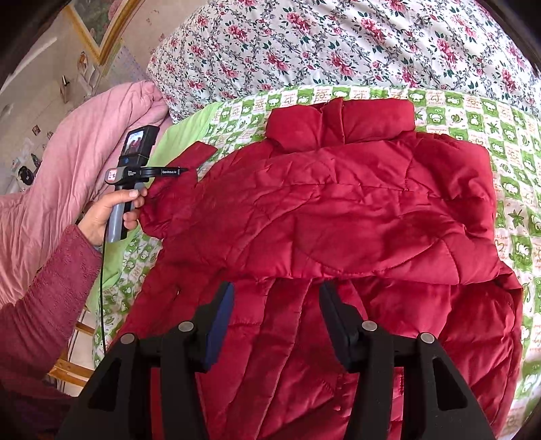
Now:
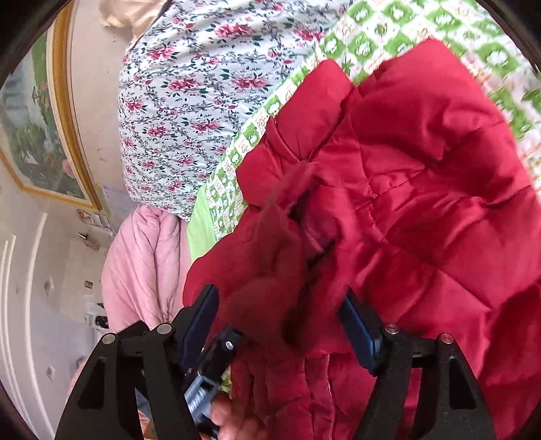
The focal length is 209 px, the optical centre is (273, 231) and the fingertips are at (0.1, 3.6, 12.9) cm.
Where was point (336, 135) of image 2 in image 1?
[402, 143]
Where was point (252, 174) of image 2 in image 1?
[292, 121]
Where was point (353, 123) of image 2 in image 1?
[419, 146]
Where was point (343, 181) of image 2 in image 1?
[389, 168]
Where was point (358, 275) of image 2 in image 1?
[379, 226]
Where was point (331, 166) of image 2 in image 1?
[386, 156]
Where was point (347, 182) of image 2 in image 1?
[392, 171]
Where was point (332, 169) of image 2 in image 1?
[386, 158]
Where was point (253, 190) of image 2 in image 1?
[286, 131]
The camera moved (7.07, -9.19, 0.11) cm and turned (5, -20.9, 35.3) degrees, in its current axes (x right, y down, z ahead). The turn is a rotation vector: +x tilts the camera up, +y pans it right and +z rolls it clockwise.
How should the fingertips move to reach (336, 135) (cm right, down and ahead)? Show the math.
Match in image 1: (402, 143)
Lens distortion: too large to triangulate
Depth by eye ≈ 14.6 cm
Right of the camera ≈ 4.9 cm
Down from the camera ≈ -7.6 cm
From the fingertips = (right, down, depth) - fingertips = (4.9, -7.6, 14.6) - (0.1, 3.6, 12.9) = (4.8, -11.2, 1.7) cm
Is that point where the fingertips would close? no
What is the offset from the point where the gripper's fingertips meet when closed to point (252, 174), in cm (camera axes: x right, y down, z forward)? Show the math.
Match in image 1: (292, 121)
Lens distortion: too large to triangulate
Depth by eye ≈ 32.6 cm
Right of the camera ≈ -3.5 cm
Down from the camera ≈ -9.3 cm
From the fingertips = (right, down, depth) - fingertips = (-3.5, -9.3, 32.6) - (0.1, 3.6, 12.9) = (-3.6, -12.9, 19.7) cm
Is that point where the fingertips would close? no
